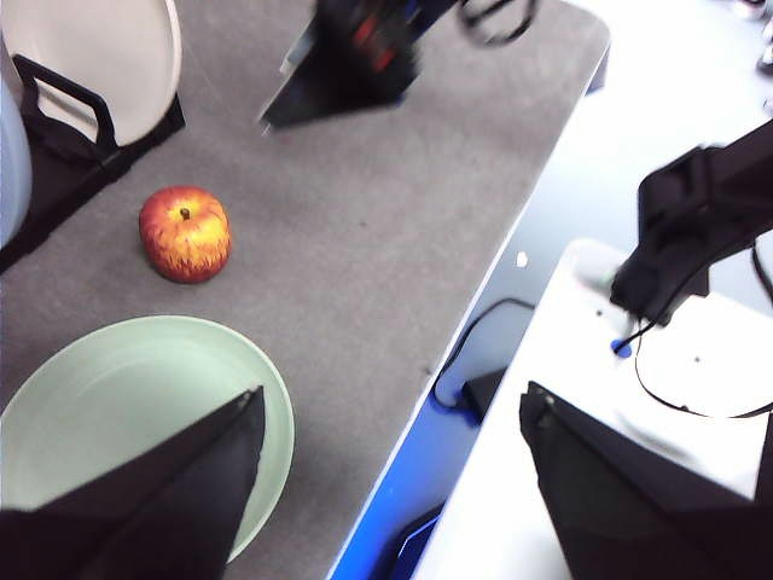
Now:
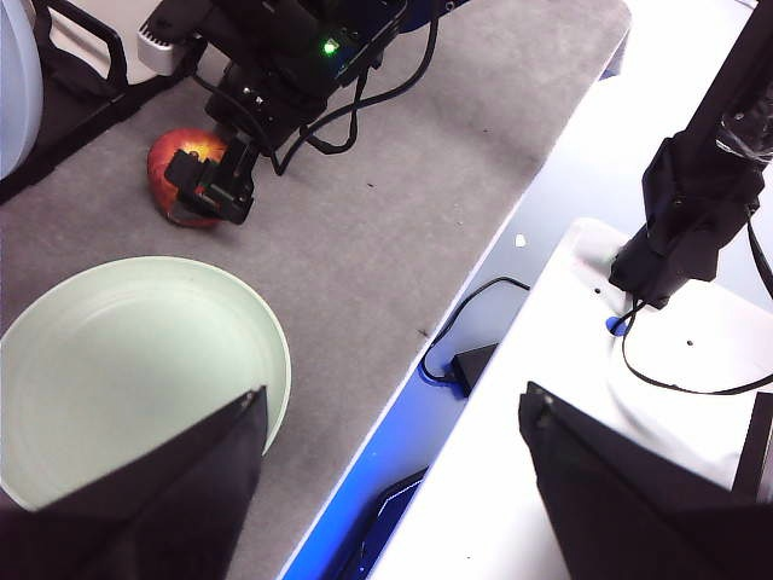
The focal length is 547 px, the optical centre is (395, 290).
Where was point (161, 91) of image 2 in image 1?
[150, 149]
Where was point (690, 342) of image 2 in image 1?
[698, 359]
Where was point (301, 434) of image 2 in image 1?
[309, 486]
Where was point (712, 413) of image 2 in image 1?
[726, 435]
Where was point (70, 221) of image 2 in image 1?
[67, 287]
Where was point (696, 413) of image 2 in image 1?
[712, 432]
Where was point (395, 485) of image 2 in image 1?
[413, 522]
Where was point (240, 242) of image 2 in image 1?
[238, 293]
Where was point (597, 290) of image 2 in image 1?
[599, 312]
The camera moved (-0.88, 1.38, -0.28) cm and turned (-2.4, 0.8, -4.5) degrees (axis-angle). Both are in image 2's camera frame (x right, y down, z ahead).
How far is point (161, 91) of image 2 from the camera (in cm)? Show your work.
In image 1: (150, 149)
Lens distortion: small
With the camera's turn undone = (150, 149) rotated by (2.4, -0.8, 4.5) degrees = (151, 104)
Parallax in y = 104 - 91 = 13 px
Pixels from centre = 104 - 290 = -186 px
Depth = (focal length · move down - pixels from centre · move ahead) / parallax = (547 · 1.38 - (-186) · (-0.28)) / 13 = (754.86 - 52.08) / 13 = 702.78 / 13 = 54.1 cm
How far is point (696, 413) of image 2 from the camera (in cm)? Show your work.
In image 1: (712, 432)
Lens distortion: small
With the camera's turn undone = (712, 432) rotated by (2.4, -0.8, 4.5) degrees = (688, 430)
Parallax in y = 430 - 413 = 17 px
Pixels from centre = 430 - 290 = 140 px
Depth = (focal length · move down - pixels from centre · move ahead) / parallax = (547 · 1.38 - 140 · (-0.28)) / 17 = (754.86 - (-39.2)) / 17 = 794.06 / 17 = 46.7 cm
